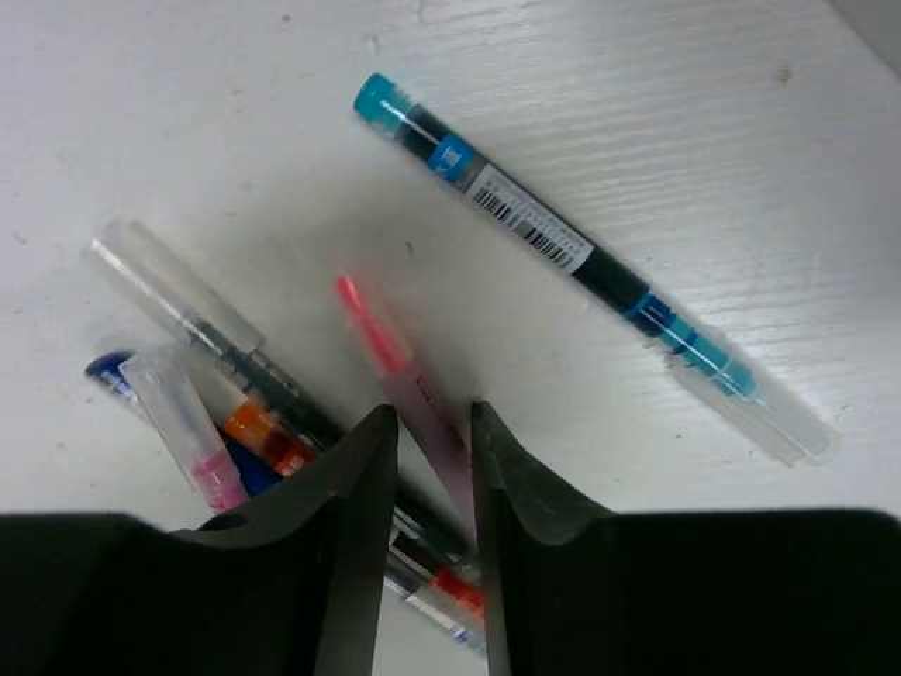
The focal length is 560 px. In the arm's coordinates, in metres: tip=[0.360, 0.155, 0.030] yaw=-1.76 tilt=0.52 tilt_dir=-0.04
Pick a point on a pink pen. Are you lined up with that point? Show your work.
Pink pen: at (420, 407)
Going straight down, the gripper lands at: (433, 414)
Gap right in the picture ≈ -0.003 m
Gap up in the picture ≈ 0.004 m
Picture right, in the arm's axes = (cos(yaw), sin(yaw)) = (cos(-1.76), sin(-1.76)) = (-0.188, -0.982)
Picture up, in the arm's axes = (-sin(yaw), cos(yaw)) = (0.982, -0.188)
Move = gap right × picture right + gap up × picture up = -0.003 × (-0.188, -0.982) + 0.004 × (0.982, -0.188) = (0.004, 0.002) m
Target = tip + move = (0.360, 0.155) + (0.004, 0.002) = (0.364, 0.157) m
Distance to move = √(0.004² + 0.002²) = 0.004 m
Lined up (within 0.02 m)? 0.004 < 0.02, so yes
